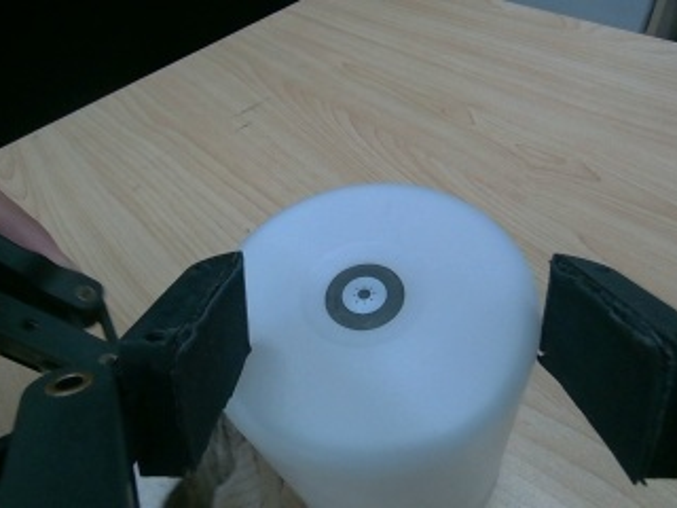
How far does the camera sit from the container at (386, 403)? In centimeters, please. Roughly is fine. Number only.
Answer: 10
How far does the camera sit from pixel (483, 161)? In centimeters, please. Roughly is fine. Number only.
Answer: 31
How far does the camera sit from pixel (134, 382)? In centimeters, please. Roughly is fine. Number only.
Answer: 6
How far does the camera sit from pixel (390, 121)? In centimeters, please. Roughly is fine. Number only.
Answer: 36
How far does the camera sit from pixel (37, 75)? In centimeters, please. Roughly is fine. Number only.
Answer: 59
How far does the camera sit from pixel (39, 227)? In centimeters, please. Roughly is fine. Number only.
Answer: 14
distance from camera to pixel (373, 314)? In centimeters, please. Roughly is fine. Number only.
Answer: 11
How far into the scene is pixel (443, 424), counting from the camera? In centimeters, please. Roughly is fine. Number only.
Answer: 10
